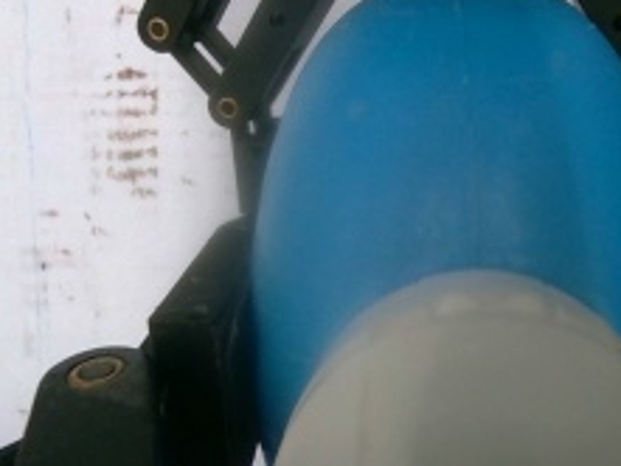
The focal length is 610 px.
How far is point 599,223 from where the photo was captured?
6.6cm

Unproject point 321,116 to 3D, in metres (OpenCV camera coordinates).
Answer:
(0.002, -0.014, 0.073)

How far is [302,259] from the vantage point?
0.241 ft

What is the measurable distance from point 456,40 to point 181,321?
1.83 inches

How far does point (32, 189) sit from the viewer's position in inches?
14.73

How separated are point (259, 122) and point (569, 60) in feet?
0.310

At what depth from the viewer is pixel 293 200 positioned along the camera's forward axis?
0.075 meters

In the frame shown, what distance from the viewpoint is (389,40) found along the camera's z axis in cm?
7.0

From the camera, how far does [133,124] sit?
0.355 meters

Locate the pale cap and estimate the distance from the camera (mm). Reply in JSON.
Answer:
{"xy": [493, 439], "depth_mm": 51}

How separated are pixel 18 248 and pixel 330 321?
35.6 cm

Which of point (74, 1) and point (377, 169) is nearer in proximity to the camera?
point (377, 169)

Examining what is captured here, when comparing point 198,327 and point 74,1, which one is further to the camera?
point 74,1

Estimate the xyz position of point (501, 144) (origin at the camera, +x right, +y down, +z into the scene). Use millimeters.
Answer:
(22, -10, 67)

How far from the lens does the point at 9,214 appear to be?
0.380 meters

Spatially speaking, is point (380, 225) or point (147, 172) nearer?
point (380, 225)

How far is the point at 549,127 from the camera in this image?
0.219 feet
